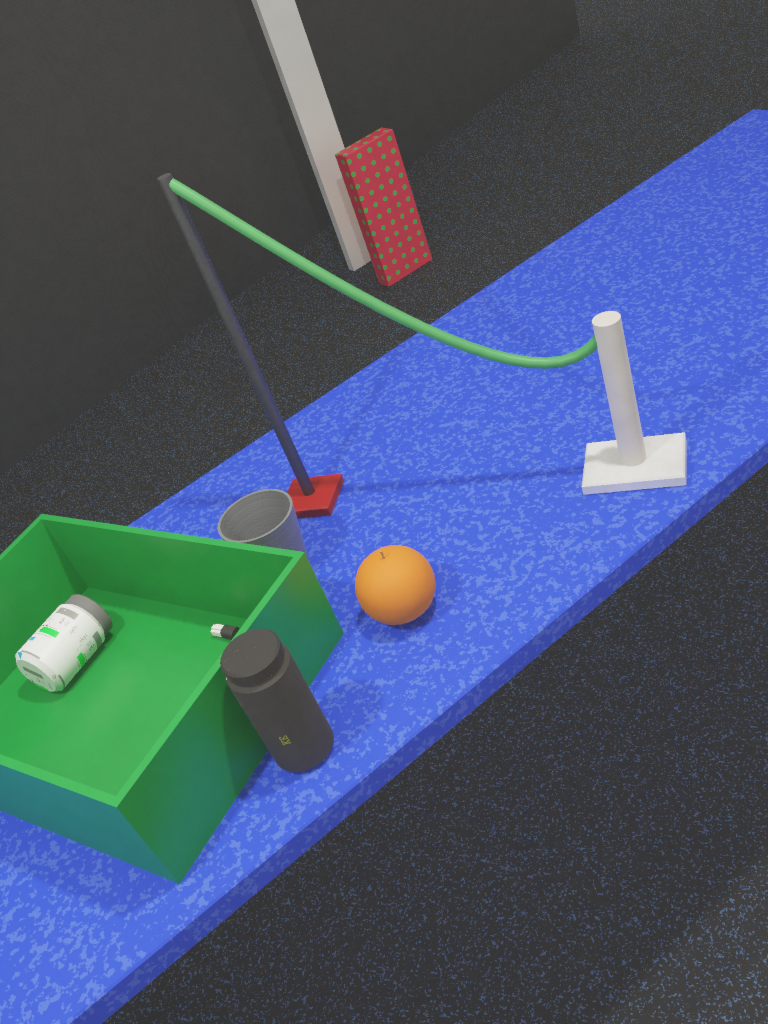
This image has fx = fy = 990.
The depth of the jar at column 277, row 700 is 857 mm.
The distance between the lens and the plug at column 224, row 631 is 1084 mm.
The depth of pixel column 670, row 449 is 1086 mm.
Pixel column 119, row 256 is at a depth of 3623 mm.
Looking through the camera, pixel column 731, row 568 is about 2113 mm away.
Comparing pixel column 465, row 14 and pixel column 611, row 819, the more distant object is pixel column 465, row 14.
The depth of pixel column 2, row 625 minus the depth of pixel column 613, row 352 comes out to 155 mm.
